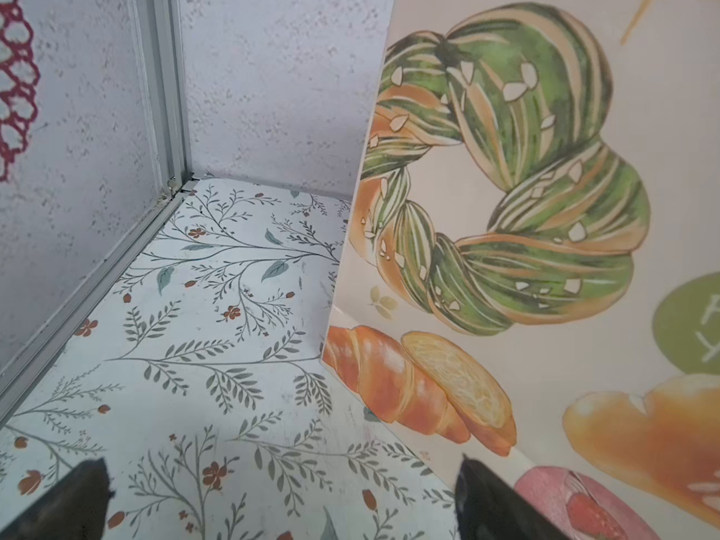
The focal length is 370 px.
Which object has the greater depth, the spot at pixel (297,296) or the spot at pixel (579,327)? Reply in plain English. Answer: Looking at the spot at pixel (297,296) and the spot at pixel (579,327), the one further back is the spot at pixel (297,296).
Is the spot at pixel (481,170) farther from the camera than the spot at pixel (502,14), or is it the other way around? Reply in plain English. Answer: Of the spot at pixel (481,170) and the spot at pixel (502,14), the more distant from the viewpoint is the spot at pixel (481,170).
If I'm looking through this camera, how far away is the spot at pixel (635,284)? Reply in plain English. Answer: The camera sees the spot at pixel (635,284) at a depth of 127 mm.
